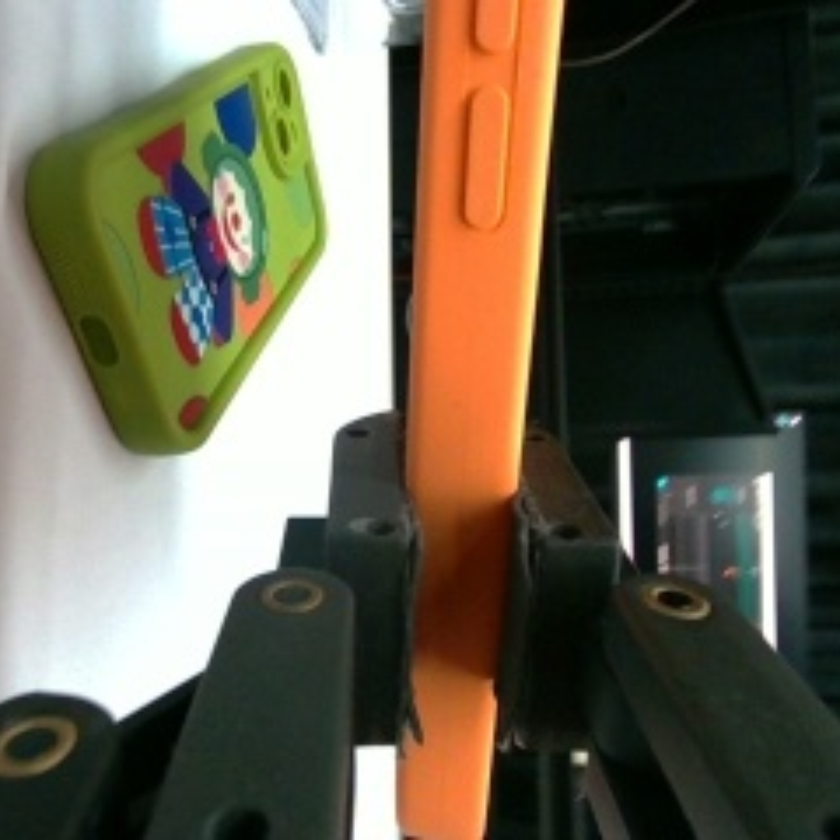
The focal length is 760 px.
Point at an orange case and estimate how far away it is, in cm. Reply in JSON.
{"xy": [491, 36], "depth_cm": 6.7}
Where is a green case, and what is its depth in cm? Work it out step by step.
Location: (169, 194)
Opposite edges: (142, 102), (251, 364)
Size in the image = sqrt((251 - 142)^2 + (364 - 102)^2) = 284 px
Real size ≈ 7.4 cm
Distance = focal length * real size / size in the image = 760 * 7.4 / 284 = 19.8 cm
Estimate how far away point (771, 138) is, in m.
1.333
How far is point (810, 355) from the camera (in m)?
1.999
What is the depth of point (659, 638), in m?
0.062
